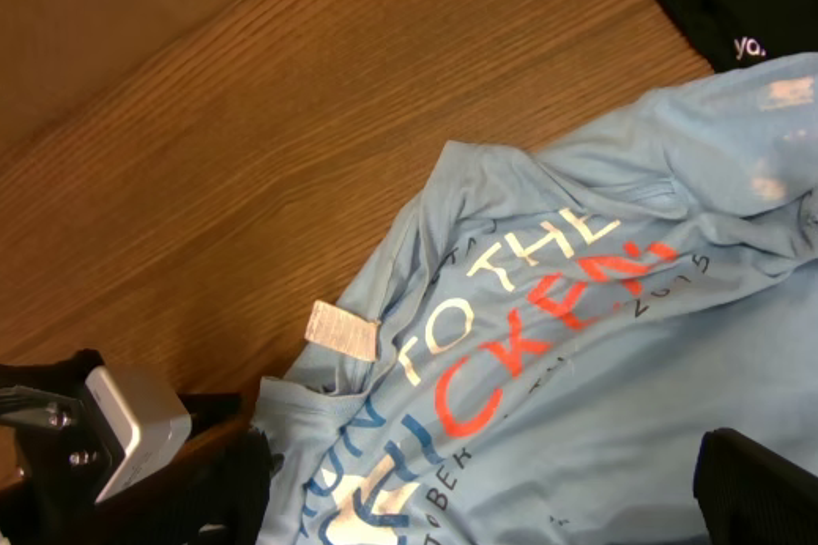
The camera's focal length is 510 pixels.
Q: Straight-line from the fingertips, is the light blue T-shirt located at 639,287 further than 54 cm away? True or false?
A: false
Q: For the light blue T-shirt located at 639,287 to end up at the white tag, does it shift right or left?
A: left
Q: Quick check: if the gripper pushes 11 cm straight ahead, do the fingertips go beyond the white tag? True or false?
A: false
